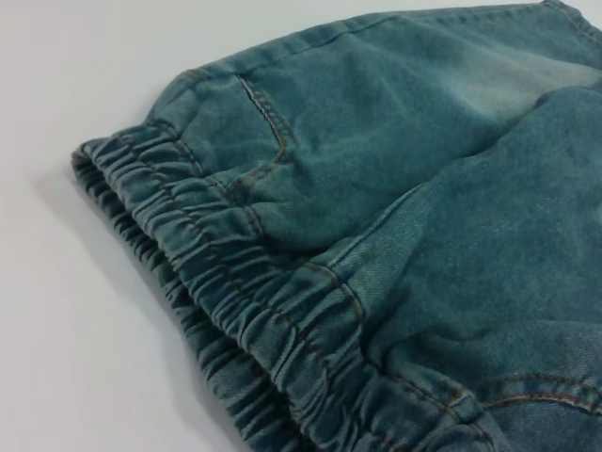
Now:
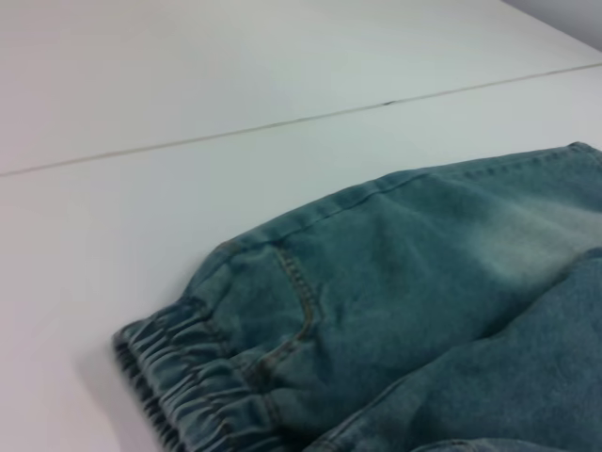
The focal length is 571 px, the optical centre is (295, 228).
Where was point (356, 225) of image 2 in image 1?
[327, 62]
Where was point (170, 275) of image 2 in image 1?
[129, 102]
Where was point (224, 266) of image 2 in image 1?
[188, 92]
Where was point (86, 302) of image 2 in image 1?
[36, 124]
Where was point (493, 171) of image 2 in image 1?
[465, 20]
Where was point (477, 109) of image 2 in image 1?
out of view
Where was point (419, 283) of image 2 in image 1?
[394, 118]
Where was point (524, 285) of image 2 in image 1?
[498, 121]
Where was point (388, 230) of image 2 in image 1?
[360, 68]
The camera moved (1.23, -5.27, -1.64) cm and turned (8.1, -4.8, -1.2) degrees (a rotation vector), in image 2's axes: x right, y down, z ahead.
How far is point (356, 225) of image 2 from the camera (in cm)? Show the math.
In image 1: (327, 62)
Lens distortion: small
Without the rotation = (327, 62) rotated by (-8.1, 4.8, 1.2) degrees = (376, 147)
Disparity in y = 147 - 225 = -78 px
Pixels from centre = 147 - 228 = -81 px
Depth = (focal length * move down - pixels from centre * move ahead) / disparity = (571 * (-5.27) - (-81) * (-1.64)) / (-78) = (-3009.17 - 132.84) / (-78) = -3142.01 / (-78) = 40.3 cm
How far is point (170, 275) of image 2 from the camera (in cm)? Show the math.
In image 1: (129, 102)
Lens distortion: small
Without the rotation = (129, 102) rotated by (-8.1, 4.8, 1.2) degrees = (184, 184)
Disparity in y = 184 - 275 = -91 px
Pixels from centre = 184 - 228 = -44 px
Depth = (focal length * move down - pixels from centre * move ahead) / disparity = (571 * (-5.27) - (-44) * (-1.64)) / (-91) = (-3009.17 - 72.16) / (-91) = -3081.33 / (-91) = 33.9 cm
